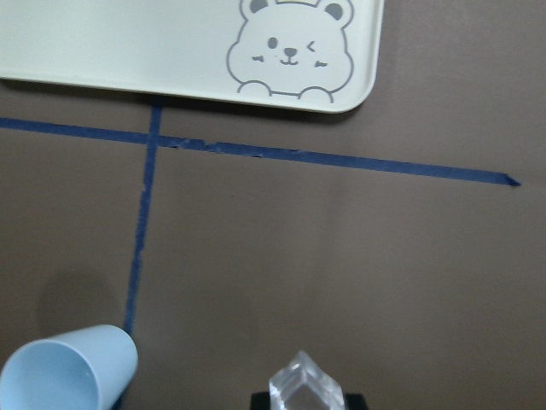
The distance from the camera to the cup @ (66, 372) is 339 mm.
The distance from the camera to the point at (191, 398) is 347 mm.
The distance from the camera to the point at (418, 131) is 340 mm.
